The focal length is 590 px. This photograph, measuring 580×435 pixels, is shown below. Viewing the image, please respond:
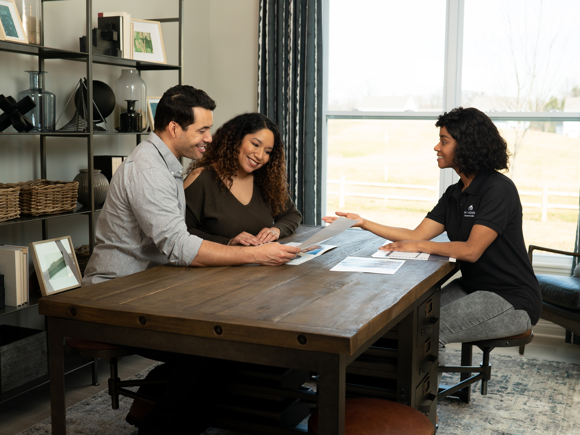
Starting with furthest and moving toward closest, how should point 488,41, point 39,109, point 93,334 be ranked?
1. point 488,41
2. point 39,109
3. point 93,334

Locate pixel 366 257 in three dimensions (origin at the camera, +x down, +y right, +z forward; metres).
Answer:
(0.16, 0.30, 2.32)

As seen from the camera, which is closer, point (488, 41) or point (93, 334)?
point (93, 334)

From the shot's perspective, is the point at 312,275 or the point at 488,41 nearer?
the point at 312,275

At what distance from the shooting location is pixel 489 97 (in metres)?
4.14

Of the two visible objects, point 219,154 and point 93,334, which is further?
point 219,154

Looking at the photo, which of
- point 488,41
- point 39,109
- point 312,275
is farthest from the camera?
point 488,41

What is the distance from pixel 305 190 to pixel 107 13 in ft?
6.19

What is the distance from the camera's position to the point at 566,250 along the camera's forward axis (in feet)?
13.1

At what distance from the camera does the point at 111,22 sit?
330 cm

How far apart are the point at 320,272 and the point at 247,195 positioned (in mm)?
851

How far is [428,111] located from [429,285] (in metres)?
2.59

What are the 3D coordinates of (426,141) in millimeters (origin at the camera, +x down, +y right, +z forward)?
(-570, 1026, 4396)

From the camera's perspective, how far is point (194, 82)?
15.2ft

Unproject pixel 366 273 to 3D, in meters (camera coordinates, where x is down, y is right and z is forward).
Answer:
(0.19, 0.26, 2.02)

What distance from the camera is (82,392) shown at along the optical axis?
2.95 meters

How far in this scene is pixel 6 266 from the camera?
2.73m

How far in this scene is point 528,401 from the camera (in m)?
2.84

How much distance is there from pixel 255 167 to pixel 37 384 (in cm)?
144

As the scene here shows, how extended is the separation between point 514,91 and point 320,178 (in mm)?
1524

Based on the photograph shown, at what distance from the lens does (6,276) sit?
2.74 meters

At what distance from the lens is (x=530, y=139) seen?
162 inches

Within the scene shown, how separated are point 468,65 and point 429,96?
1.12ft
